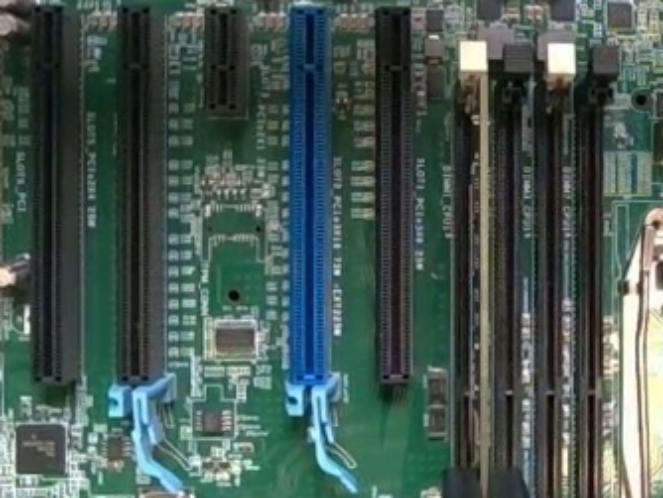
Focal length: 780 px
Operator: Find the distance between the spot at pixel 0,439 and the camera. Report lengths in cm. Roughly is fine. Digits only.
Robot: 21
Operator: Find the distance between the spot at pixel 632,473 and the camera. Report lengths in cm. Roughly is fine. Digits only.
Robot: 19
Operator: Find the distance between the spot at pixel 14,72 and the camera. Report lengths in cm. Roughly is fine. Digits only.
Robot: 20
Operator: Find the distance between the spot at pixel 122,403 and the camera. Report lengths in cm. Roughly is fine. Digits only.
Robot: 19
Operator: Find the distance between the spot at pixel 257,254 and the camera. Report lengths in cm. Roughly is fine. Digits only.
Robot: 20
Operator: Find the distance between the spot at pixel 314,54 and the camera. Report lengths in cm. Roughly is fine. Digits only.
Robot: 19
